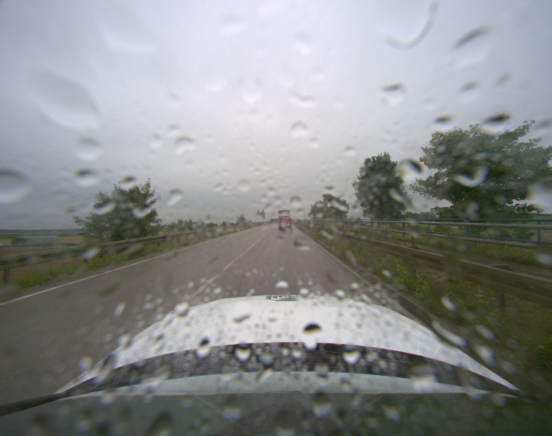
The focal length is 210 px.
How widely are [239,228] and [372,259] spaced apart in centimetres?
2570

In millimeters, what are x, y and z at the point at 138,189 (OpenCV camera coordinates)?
(-10666, -2003, 15544)

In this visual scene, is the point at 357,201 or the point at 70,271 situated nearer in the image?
the point at 70,271

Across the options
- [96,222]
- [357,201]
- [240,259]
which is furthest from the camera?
[357,201]

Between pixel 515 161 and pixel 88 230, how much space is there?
23.4 meters

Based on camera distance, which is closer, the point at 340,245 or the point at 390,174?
the point at 340,245

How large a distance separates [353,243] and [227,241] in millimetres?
8207

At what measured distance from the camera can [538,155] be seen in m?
7.83

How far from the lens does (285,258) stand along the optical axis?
770 centimetres

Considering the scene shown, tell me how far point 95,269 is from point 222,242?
297 inches

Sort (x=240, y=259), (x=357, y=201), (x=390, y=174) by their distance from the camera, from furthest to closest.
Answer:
(x=357, y=201) > (x=390, y=174) > (x=240, y=259)

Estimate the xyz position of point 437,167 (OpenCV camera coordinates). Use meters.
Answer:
(7.88, -2.46, 10.34)

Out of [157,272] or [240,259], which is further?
[240,259]

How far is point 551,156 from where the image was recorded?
8682 millimetres

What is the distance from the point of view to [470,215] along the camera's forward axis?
964 centimetres

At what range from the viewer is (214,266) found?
6.64 metres

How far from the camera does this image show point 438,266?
12.3ft

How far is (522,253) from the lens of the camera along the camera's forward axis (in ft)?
18.5

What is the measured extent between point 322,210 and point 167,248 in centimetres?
4185

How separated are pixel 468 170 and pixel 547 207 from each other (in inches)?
142

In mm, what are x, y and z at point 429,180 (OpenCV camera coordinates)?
(7708, -1840, 10672)

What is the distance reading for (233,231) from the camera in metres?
25.1

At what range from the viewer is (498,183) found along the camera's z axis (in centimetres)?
864
